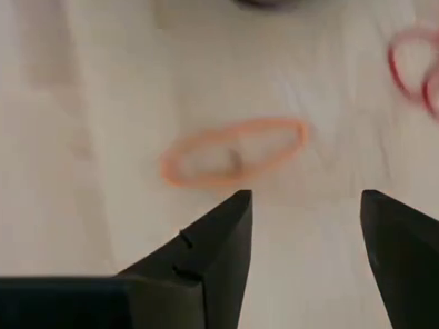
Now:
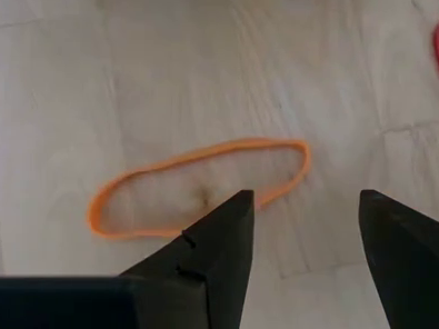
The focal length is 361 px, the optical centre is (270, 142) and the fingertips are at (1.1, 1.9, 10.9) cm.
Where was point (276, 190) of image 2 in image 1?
[282, 154]
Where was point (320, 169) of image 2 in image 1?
[311, 140]
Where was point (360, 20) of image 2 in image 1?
[340, 37]
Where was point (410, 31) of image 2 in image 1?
[373, 46]
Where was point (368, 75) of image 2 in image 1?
[344, 75]
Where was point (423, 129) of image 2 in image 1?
[380, 114]
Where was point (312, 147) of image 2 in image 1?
[306, 125]
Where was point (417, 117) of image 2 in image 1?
[375, 105]
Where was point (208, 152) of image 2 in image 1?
[238, 130]
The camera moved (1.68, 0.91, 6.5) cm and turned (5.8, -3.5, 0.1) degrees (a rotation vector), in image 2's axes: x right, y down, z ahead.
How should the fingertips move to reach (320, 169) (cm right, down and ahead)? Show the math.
Match in image 1: (311, 140)
Lens distortion: small
Without the rotation = (311, 140) rotated by (-5.8, 3.5, -0.1) degrees = (334, 177)
Shift in x = 334 - 320 = 14 px
Pixels from centre = 334 - 270 = 64 px
Depth = (focal length * move right - pixels from centre * move ahead) / shift = (361 * 1.68 - 64 * 6.5) / 14 = (606.48 - 416) / 14 = 190.48 / 14 = 13.6 cm
Right of the camera = (x - centre x) * depth / focal length = (320 - 270) * 13.6 / 361 = 1.9 cm
Down from the camera = (y - centre y) * depth / focal length = (169 - 142) * 13.6 / 361 = 1.0 cm
Offset = (right, down, depth) - fingertips = (1.9, 1.0, 13.6) - (1.1, 1.9, 10.9) = (0.8, -0.9, 2.7) cm
Would the fingertips close on that exact spot? no
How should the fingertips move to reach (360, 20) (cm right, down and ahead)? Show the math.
Match in image 1: (340, 37)
Lens distortion: small
Without the rotation = (340, 37) rotated by (-5.8, 3.5, -0.1) degrees = (361, 74)
Shift in y = 74 - 20 = 54 px
Pixels from centre = 74 - 142 = -68 px
Depth = (focal length * move down - pixels from centre * move ahead) / shift = (361 * 0.91 - (-68) * 6.5) / 54 = (328.51 - (-442)) / 54 = 770.51 / 54 = 14.3 cm
Right of the camera = (x - centre x) * depth / focal length = (360 - 270) * 14.3 / 361 = 3.6 cm
Down from the camera = (y - centre y) * depth / focal length = (20 - 142) * 14.3 / 361 = -4.8 cm
Offset = (right, down, depth) - fingertips = (3.6, -4.8, 14.3) - (1.1, 1.9, 10.9) = (2.5, -6.7, 3.4) cm
Would the fingertips close on that exact spot? no
